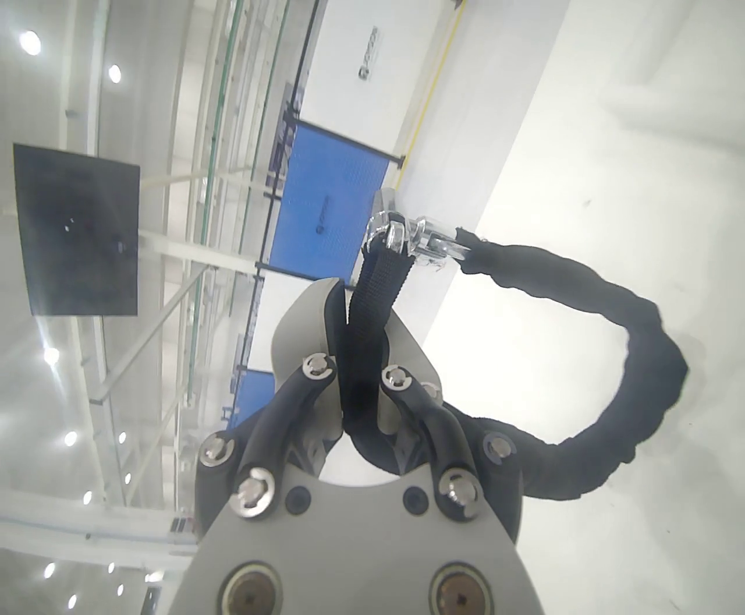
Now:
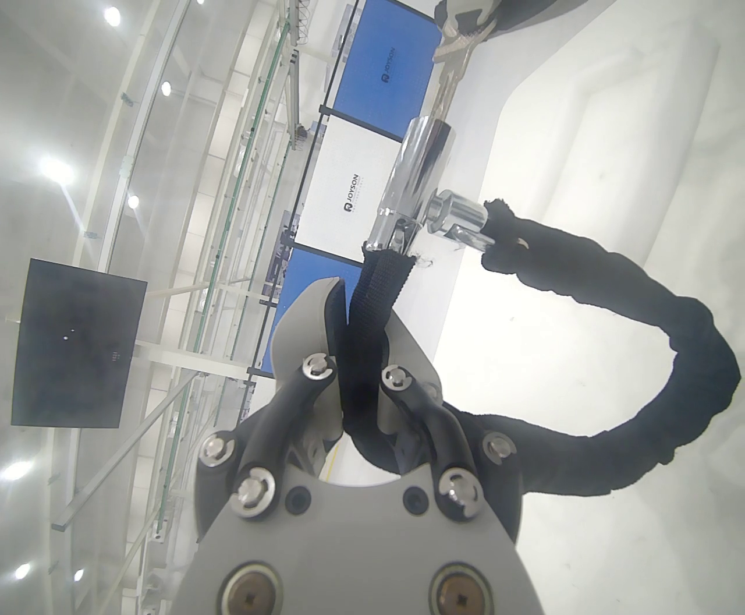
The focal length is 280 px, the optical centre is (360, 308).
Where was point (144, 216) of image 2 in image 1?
[128, 89]
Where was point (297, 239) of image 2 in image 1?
[301, 117]
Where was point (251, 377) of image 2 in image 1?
[260, 272]
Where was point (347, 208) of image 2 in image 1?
[362, 75]
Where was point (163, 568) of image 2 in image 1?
[195, 429]
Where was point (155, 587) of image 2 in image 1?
[189, 443]
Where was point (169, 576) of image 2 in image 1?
[201, 434]
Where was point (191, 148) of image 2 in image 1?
out of view
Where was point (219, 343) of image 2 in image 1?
[225, 237]
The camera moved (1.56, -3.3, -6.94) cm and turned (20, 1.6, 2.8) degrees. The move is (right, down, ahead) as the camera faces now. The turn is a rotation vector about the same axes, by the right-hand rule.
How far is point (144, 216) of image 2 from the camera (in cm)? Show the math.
In image 1: (128, 89)
Lens distortion: too large to triangulate
Estimated depth ≈ 419.3 cm
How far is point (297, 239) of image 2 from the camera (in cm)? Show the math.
In image 1: (301, 117)
Lens distortion: small
Corrected for the turn = (301, 117) rotated by (-20, -1.6, -2.8) degrees = (296, 239)
Parallax in x = 296 - 297 = -1 px, too small to triangulate
Estimated depth ≈ 289.1 cm
